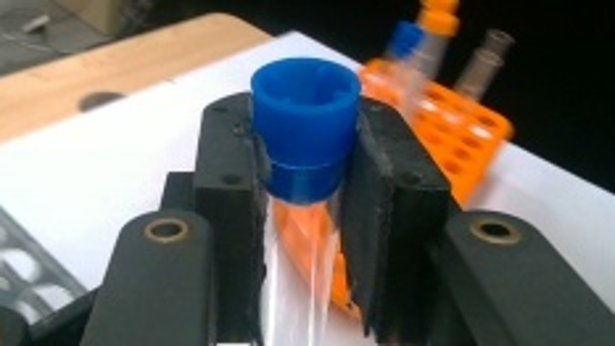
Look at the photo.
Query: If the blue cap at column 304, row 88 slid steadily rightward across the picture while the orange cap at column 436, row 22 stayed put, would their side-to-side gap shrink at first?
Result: yes
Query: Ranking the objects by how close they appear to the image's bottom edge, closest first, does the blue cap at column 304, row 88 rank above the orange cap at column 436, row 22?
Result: yes
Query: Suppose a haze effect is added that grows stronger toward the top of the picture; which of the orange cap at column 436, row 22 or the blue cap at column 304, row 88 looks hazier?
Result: the orange cap
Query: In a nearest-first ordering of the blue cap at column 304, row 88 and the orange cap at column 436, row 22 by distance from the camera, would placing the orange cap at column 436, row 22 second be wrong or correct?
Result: correct
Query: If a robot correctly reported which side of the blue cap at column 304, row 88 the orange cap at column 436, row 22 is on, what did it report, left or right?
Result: right
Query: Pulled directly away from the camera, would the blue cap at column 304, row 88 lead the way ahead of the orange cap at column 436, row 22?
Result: no
